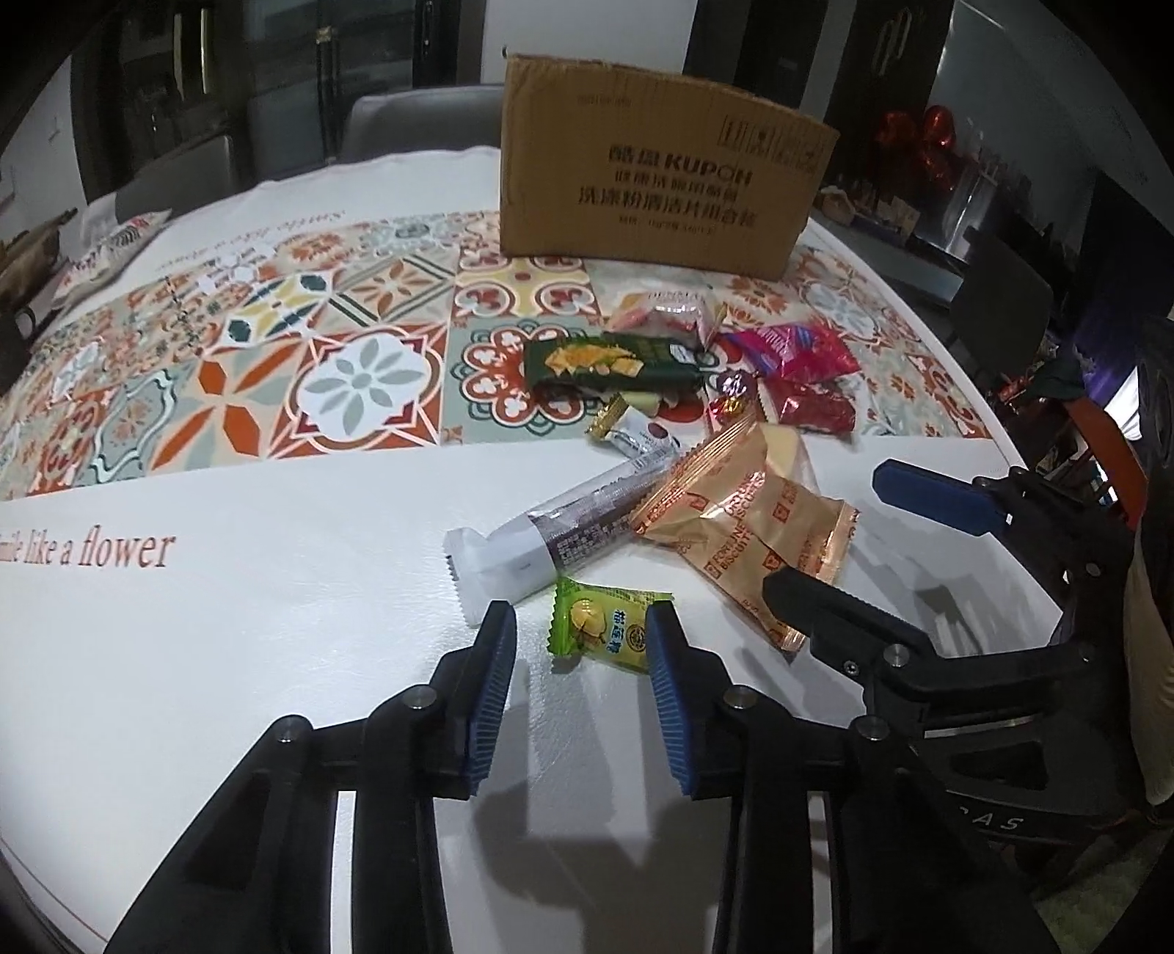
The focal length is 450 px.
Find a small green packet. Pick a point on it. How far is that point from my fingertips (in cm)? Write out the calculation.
Where the fingertips would meet: pixel (581, 616), depth: about 13.1 cm
Small green packet: pixel (596, 621), depth: about 14.1 cm
Ahead = object depth - fingertip depth = 14.1 - 13.1 = 1.0 cm
Right of the fingertips: about 0.5 cm
Down from the fingertips: about 0.4 cm
Distance = sqrt(ahead^2 + right^2 + down^2) = sqrt(1.0^2 + 0.5^2 + 0.4^2) = 1.2 cm
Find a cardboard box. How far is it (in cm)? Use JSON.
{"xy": [633, 164], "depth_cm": 23.4}
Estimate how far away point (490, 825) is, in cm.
11.4
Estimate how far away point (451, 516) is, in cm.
17.3
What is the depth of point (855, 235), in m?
1.695
